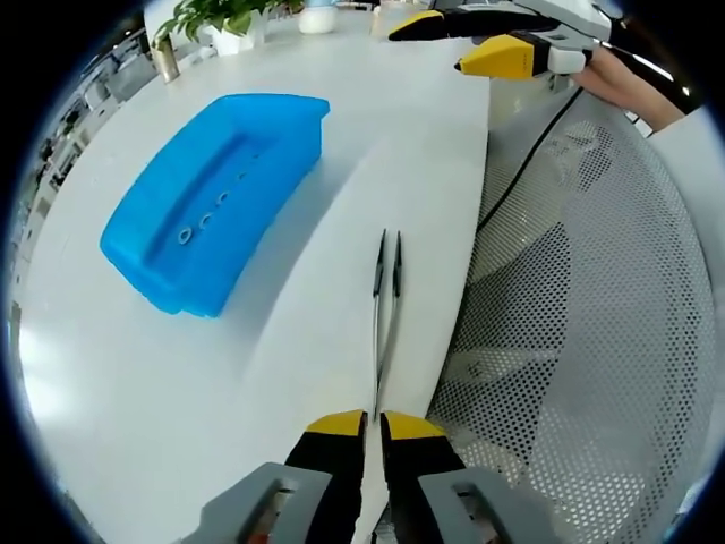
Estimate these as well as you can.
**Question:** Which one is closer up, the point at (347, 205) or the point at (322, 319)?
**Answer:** point at (322, 319)

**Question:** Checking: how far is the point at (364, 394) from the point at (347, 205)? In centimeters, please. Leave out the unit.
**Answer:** 13

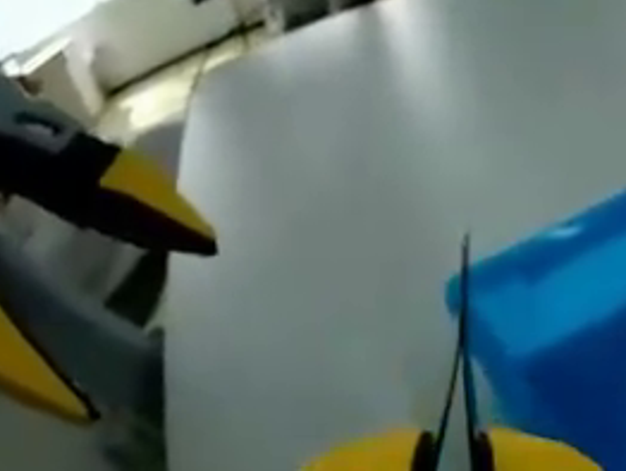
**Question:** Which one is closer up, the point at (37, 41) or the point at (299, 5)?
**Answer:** point at (299, 5)

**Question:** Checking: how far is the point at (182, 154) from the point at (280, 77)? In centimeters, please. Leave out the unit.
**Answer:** 15

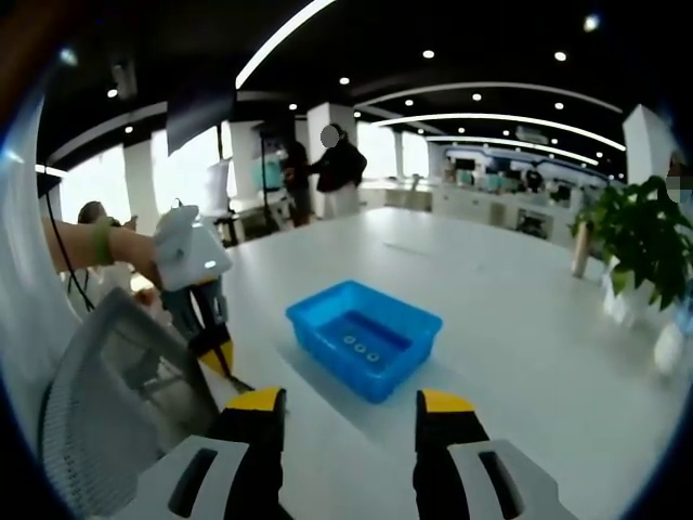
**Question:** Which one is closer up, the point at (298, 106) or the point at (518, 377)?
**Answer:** point at (518, 377)

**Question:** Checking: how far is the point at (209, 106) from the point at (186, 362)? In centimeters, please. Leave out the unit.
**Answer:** 94

